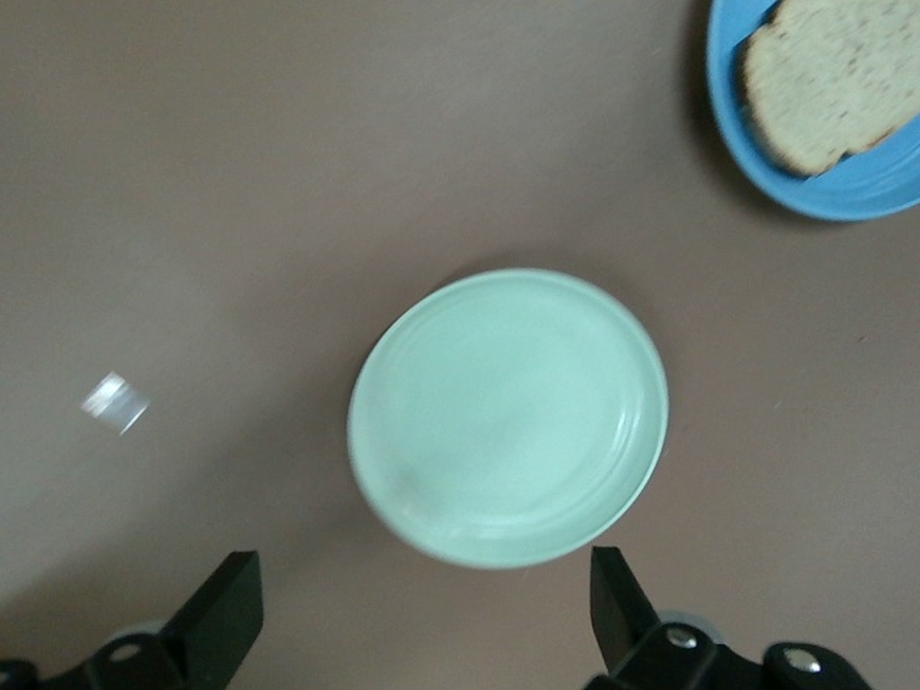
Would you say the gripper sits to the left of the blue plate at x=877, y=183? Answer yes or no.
Yes.
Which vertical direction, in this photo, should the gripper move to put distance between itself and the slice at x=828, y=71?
Down.
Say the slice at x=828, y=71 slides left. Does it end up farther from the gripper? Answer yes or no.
No.
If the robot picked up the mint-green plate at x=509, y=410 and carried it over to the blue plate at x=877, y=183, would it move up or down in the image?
Up.
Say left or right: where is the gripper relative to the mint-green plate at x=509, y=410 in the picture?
Left.
